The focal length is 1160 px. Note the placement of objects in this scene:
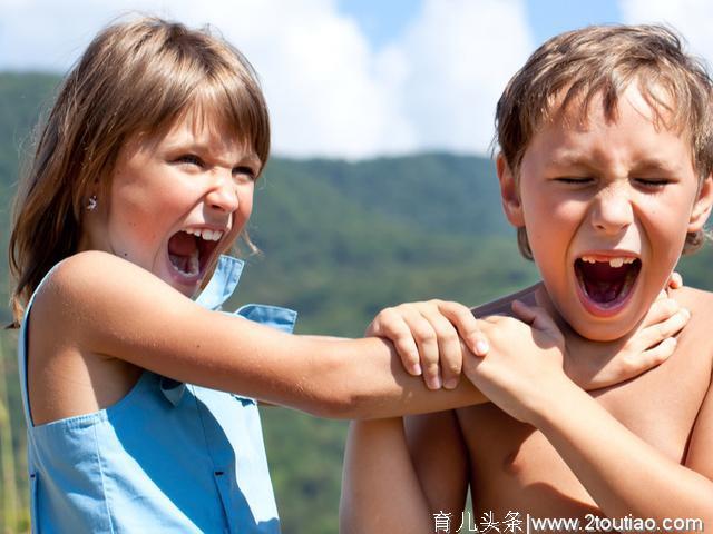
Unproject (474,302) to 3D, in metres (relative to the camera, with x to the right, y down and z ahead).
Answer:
(4.29, 1.28, 42.34)

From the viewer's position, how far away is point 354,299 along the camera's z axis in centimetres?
4788

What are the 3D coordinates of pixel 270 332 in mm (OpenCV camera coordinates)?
(-185, 140, 2488)

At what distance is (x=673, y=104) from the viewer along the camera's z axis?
2.59 m

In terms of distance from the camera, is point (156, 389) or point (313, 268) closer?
point (156, 389)

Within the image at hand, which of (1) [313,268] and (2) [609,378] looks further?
(1) [313,268]

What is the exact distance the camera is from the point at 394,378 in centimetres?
249

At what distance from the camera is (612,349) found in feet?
8.85

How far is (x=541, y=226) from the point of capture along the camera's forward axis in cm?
264

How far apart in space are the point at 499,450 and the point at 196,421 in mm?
711

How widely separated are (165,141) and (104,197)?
213mm

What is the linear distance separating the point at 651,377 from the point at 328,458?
108ft

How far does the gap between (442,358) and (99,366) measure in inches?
29.4

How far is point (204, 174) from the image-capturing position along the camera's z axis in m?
2.74

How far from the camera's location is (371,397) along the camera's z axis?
247 centimetres

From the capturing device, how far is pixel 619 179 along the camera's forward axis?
254 cm

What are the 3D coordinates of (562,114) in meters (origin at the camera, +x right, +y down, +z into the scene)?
(0.46, -0.34, 2.60)

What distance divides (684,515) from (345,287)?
4761 cm

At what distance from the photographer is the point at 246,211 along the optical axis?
288 centimetres

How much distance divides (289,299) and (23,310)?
44.1 m
